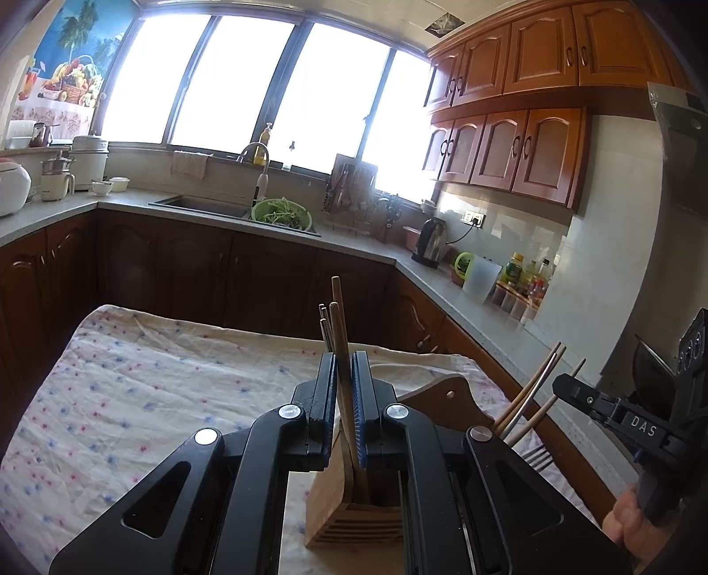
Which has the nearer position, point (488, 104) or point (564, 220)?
point (564, 220)

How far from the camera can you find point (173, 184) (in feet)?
4.32

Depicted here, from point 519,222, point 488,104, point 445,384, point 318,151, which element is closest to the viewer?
point 445,384

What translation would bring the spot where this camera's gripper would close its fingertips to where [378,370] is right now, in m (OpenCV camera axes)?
(0.065, 0.103, 0.324)

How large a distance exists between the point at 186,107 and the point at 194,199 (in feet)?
2.46

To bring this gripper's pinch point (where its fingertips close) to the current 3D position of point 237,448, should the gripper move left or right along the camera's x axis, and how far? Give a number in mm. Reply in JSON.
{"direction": "left", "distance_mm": 29}

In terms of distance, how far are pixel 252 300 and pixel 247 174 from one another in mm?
759

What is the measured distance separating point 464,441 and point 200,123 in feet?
6.52

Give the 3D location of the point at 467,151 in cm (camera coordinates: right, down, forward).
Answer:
(67.0, -73.4, 120.3)

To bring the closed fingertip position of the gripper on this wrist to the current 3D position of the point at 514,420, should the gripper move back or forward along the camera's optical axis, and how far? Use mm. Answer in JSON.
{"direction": "forward", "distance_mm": 46}

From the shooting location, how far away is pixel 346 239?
129.4 cm

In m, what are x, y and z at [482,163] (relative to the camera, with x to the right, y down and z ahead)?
(0.676, -0.603, 1.070)

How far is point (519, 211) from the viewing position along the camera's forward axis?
3.759 ft

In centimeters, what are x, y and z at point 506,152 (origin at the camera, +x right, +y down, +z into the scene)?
(73.1, -60.9, 92.9)

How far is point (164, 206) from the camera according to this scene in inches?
38.48

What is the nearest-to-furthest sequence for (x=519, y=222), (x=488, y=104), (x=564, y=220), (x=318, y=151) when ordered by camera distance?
(x=564, y=220) < (x=488, y=104) < (x=519, y=222) < (x=318, y=151)

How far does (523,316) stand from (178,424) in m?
1.06

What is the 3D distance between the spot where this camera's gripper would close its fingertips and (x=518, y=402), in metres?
0.18

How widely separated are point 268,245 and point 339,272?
0.32 meters

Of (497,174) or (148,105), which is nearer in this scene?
(497,174)

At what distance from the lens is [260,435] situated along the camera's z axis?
0.07 metres

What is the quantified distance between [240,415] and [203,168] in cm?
149.7

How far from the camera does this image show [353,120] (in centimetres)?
158.2

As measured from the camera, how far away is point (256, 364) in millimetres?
386

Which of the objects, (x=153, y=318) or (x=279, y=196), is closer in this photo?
(x=153, y=318)

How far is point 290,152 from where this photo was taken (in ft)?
4.94

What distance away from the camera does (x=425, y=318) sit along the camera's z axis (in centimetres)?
92.5
